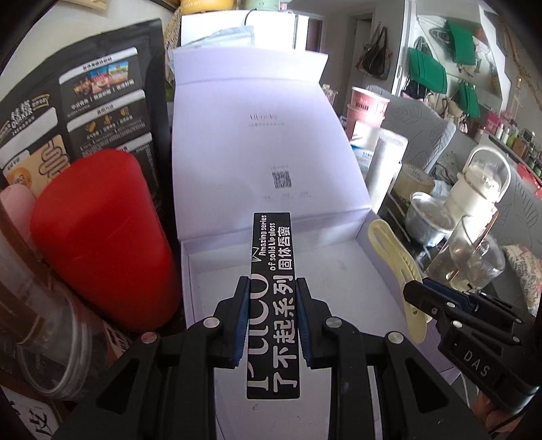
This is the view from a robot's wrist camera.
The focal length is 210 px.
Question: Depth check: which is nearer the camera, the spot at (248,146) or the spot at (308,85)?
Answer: spot at (248,146)

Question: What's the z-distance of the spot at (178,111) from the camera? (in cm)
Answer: 20.8

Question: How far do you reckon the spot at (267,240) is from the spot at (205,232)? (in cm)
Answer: 8.0

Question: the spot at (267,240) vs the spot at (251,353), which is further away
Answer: spot at (267,240)

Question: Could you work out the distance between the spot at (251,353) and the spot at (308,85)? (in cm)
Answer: 34.0

